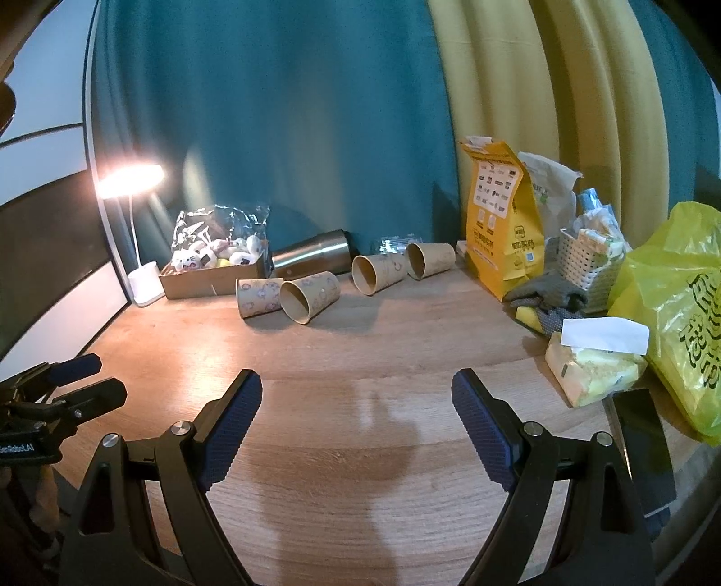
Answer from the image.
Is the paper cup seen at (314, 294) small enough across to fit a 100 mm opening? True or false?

True.

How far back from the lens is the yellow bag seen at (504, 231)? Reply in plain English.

Roughly 369 mm from the viewpoint.

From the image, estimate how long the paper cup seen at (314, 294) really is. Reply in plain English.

I'd guess 99 mm.

